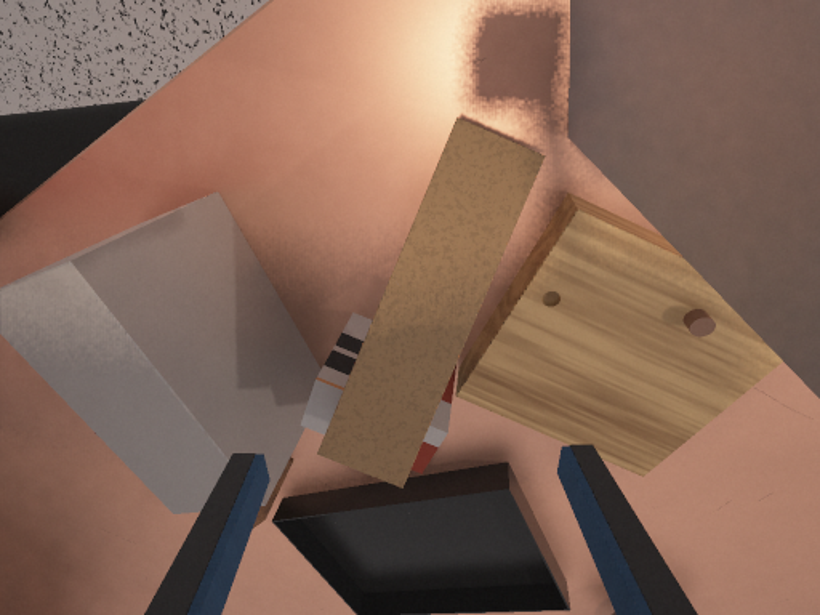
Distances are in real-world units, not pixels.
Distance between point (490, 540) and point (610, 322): 27 centimeters
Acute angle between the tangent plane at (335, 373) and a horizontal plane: 90°
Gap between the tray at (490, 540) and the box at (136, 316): 12 centimeters
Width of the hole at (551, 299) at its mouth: 1 centimeter
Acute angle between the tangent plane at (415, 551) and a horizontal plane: 0°
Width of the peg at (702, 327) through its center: 1 centimeter
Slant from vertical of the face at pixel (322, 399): 90°
